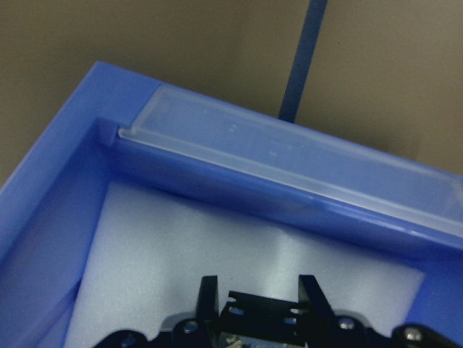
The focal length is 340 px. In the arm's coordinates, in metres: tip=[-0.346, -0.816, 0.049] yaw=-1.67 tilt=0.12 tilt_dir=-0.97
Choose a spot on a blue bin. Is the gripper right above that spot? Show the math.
Blue bin: at (127, 126)
Where the gripper would land: (257, 295)
Gap right in the image ≈ -0.052 m
Gap up in the image ≈ 0.077 m
Image right, in the arm's axes = (cos(yaw), sin(yaw)) = (cos(-1.67), sin(-1.67)) = (-0.099, -0.995)
Image up, in the arm's axes = (-sin(yaw), cos(yaw)) = (0.995, -0.099)
Move = gap right × image right + gap up × image up = -0.052 × (-0.099, -0.995) + 0.077 × (0.995, -0.099) = (0.082, 0.044) m
New position = tip + move = (-0.346, -0.816) + (0.082, 0.044) = (-0.264, -0.772) m
Distance to move = √(0.082² + 0.044²) = 0.093 m
Lined up (within 0.02 m)? 0.093 ≥ 0.02, so no
